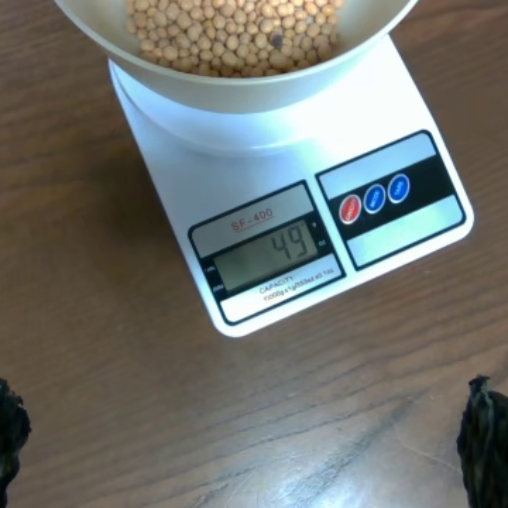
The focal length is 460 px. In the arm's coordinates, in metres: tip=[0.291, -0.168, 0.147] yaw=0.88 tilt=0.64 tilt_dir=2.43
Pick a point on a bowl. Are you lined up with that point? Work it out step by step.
Bowl: pixel (229, 89)
Spot straight below the gripper: (239, 370)
Offset right in the picture ≈ -0.006 m
Offset up in the picture ≈ 0.106 m
Picture right, in the arm's axes = (cos(yaw), sin(yaw)) = (cos(0.88), sin(0.88)) = (0.637, 0.771)
Picture up, in the arm's axes = (-sin(yaw), cos(yaw)) = (-0.771, 0.637)
Move = offset right × picture right + offset up × picture up = -0.006 × (0.637, 0.771) + 0.106 × (-0.771, 0.637) = (-0.086, 0.063) m
Target = tip + move = (0.291, -0.168) + (-0.086, 0.063) = (0.205, -0.105) m
Length of the move = √((-0.086)² + 0.063²) = 0.107 m
Lined up (within 0.02 m)? 0.107 ≥ 0.02, so no
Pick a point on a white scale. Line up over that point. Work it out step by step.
White scale: pixel (313, 196)
Spot straight below the gripper: (239, 370)
Offset right in the picture ≈ 0.037 m
Offset up in the picture ≈ 0.092 m
Picture right, in the arm's axes = (cos(yaw), sin(yaw)) = (cos(0.88), sin(0.88)) = (0.637, 0.771)
Picture up, in the arm's axes = (-sin(yaw), cos(yaw)) = (-0.771, 0.637)
Move = offset right × picture right + offset up × picture up = 0.037 × (0.637, 0.771) + 0.092 × (-0.771, 0.637) = (-0.047, 0.087) m
Target = tip + move = (0.291, -0.168) + (-0.047, 0.087) = (0.244, -0.081) m
Length of the move = √((-0.047)² + 0.087²) = 0.099 m
Already lined up (within 0.02 m)? 0.099 ≥ 0.02, so no
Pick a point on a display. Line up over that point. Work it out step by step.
Display: pixel (285, 247)
Spot straight below the gripper: (239, 370)
Offset right in the picture ≈ 0.022 m
Offset up in the picture ≈ 0.064 m
Picture right, in the arm's axes = (cos(yaw), sin(yaw)) = (cos(0.88), sin(0.88)) = (0.637, 0.771)
Picture up, in the arm's axes = (-sin(yaw), cos(yaw)) = (-0.771, 0.637)
Move = offset right × picture right + offset up × picture up = 0.022 × (0.637, 0.771) + 0.064 × (-0.771, 0.637) = (-0.035, 0.058) m
Target = tip + move = (0.291, -0.168) + (-0.035, 0.058) = (0.256, -0.110) m
Length of the move = √((-0.035)² + 0.058²) = 0.068 m
Already lined up (within 0.02 m)? 0.068 ≥ 0.02, so no
